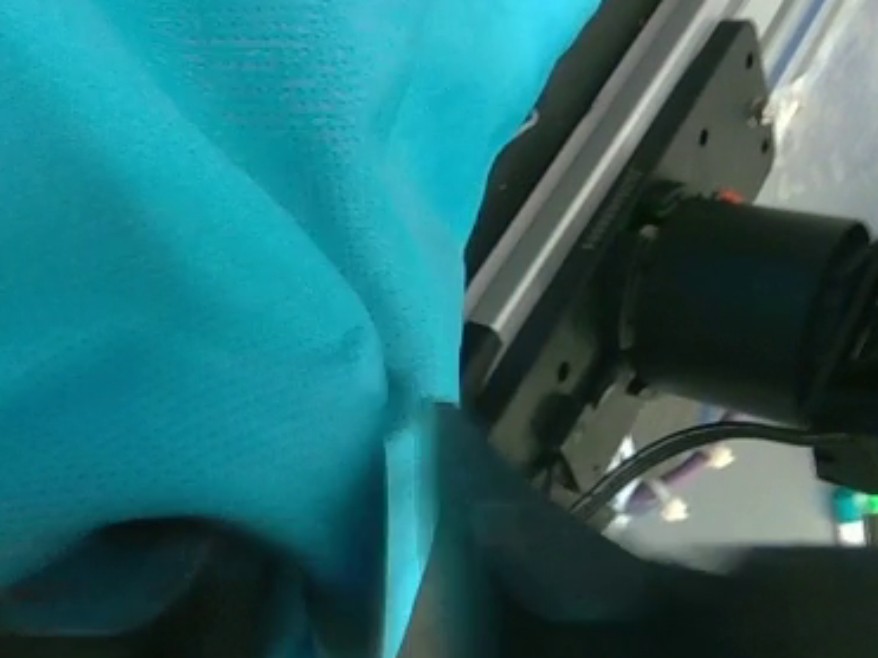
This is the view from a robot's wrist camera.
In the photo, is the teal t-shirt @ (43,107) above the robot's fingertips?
Yes.
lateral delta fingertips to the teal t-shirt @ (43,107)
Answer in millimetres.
Left by 29 millimetres.
